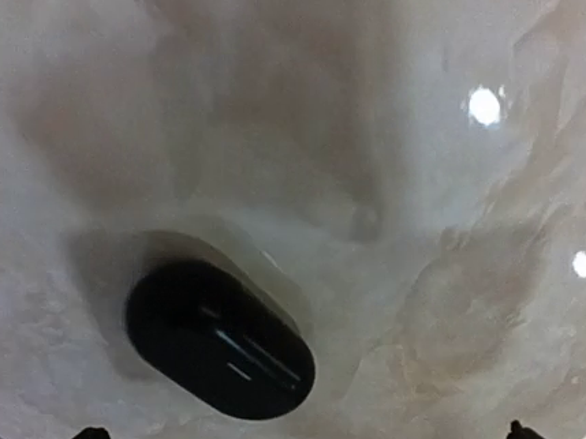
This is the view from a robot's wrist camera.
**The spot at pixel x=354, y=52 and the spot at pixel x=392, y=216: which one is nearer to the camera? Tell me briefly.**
Closer: the spot at pixel x=354, y=52

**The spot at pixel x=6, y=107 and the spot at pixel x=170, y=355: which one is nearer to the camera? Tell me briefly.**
Closer: the spot at pixel x=6, y=107

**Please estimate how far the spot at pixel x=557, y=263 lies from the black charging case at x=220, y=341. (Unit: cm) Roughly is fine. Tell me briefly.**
That's roughly 11 cm.

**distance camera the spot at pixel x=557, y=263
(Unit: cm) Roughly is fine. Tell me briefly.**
That's 14 cm.

